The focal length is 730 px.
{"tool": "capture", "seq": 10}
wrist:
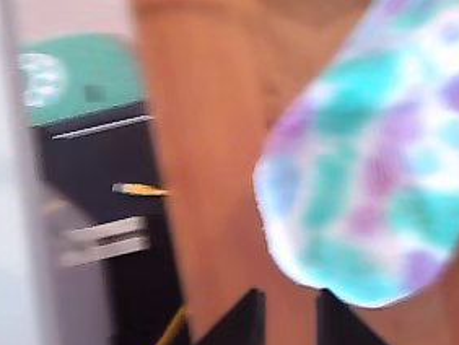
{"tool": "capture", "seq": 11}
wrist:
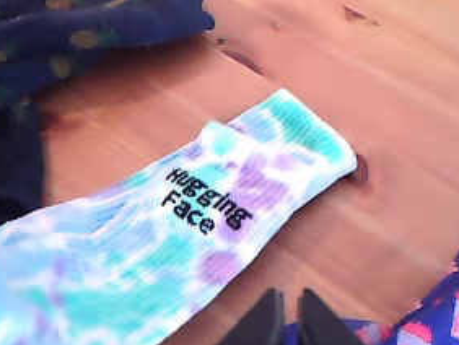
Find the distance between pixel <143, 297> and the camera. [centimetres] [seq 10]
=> Its depth is about 26 cm.
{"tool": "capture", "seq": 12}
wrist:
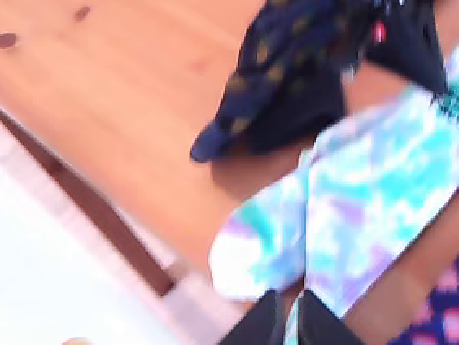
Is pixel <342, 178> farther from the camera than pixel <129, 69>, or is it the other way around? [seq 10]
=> Pixel <129, 69> lies farther out.
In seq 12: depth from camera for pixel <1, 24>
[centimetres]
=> It's about 79 cm away.
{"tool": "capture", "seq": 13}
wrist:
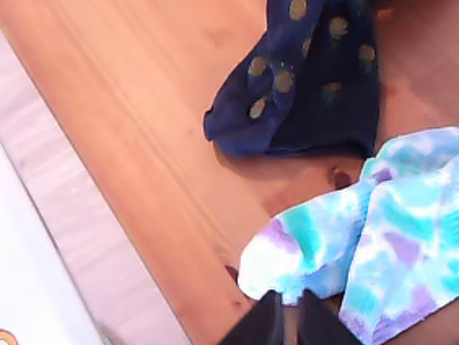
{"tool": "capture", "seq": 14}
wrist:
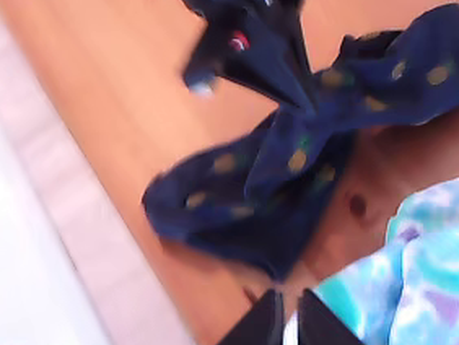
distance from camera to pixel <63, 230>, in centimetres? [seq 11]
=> Pixel <63, 230> sits about 37 cm away.
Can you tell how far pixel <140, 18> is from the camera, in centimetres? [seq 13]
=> About 60 cm from the camera.
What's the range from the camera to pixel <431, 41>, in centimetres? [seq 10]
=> Around 23 cm.
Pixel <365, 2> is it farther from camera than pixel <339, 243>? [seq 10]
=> Yes
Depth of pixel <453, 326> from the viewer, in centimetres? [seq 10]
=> Depth: 24 cm.
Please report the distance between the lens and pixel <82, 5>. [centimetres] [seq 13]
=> 62 cm, roughly.
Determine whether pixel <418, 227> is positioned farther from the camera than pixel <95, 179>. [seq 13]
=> No
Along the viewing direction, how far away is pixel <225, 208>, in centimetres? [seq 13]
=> It's roughly 50 cm from the lens.
